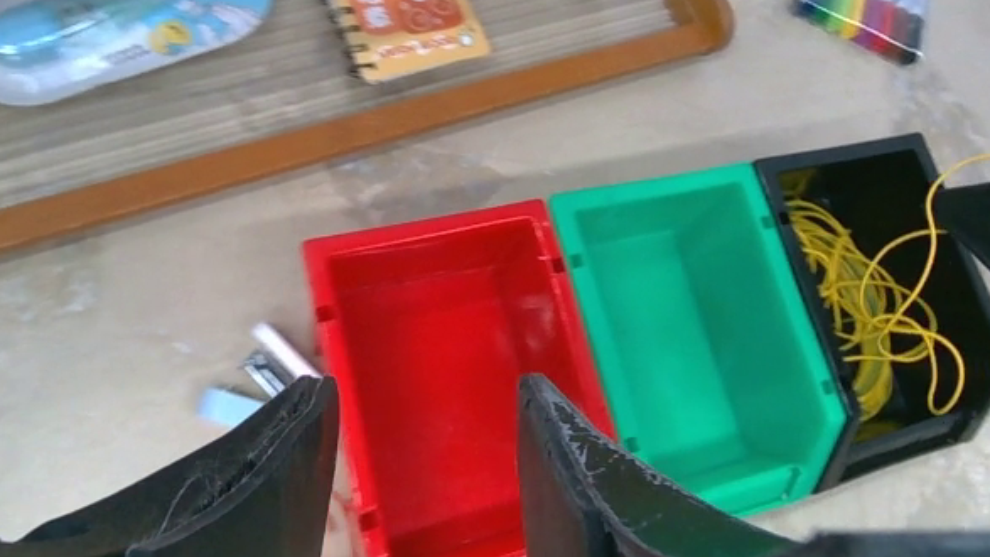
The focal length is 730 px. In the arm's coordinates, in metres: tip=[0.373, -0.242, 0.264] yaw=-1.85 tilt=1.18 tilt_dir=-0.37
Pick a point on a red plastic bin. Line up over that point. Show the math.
Red plastic bin: at (444, 304)
Where the gripper would land: (359, 460)
Error right in the image ≈ 0.049 m
Error up in the image ≈ 0.092 m
Image right, in the arm's axes = (cos(yaw), sin(yaw)) = (cos(-1.85), sin(-1.85)) = (-0.276, -0.961)
Image up, in the arm's axes = (-sin(yaw), cos(yaw)) = (0.961, -0.276)
Move = error right × image right + error up × image up = 0.049 × (-0.276, -0.961) + 0.092 × (0.961, -0.276) = (0.075, -0.072) m
Goal = tip + move = (0.373, -0.242) + (0.075, -0.072) = (0.448, -0.314) m
Distance to move = √(0.075² + (-0.072)²) = 0.104 m
Already lined up (within 0.02 m)? 0.104 ≥ 0.02, so no
